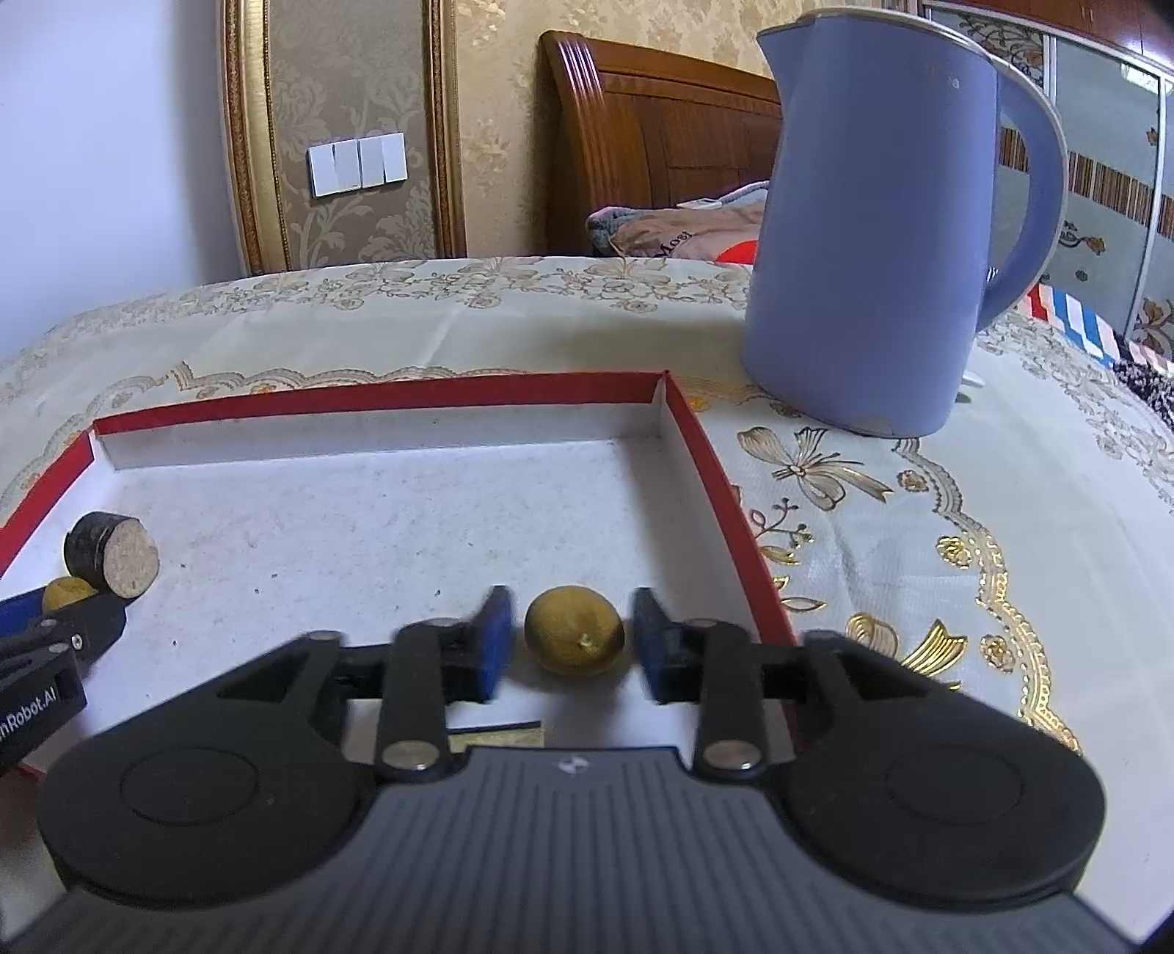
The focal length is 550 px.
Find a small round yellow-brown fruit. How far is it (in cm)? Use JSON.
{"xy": [572, 627], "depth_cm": 12.9}
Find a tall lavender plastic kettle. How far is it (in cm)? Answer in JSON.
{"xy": [870, 289], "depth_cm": 24.0}
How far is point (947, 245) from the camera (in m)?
0.22
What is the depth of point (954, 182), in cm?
19.9
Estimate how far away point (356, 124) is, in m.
0.75
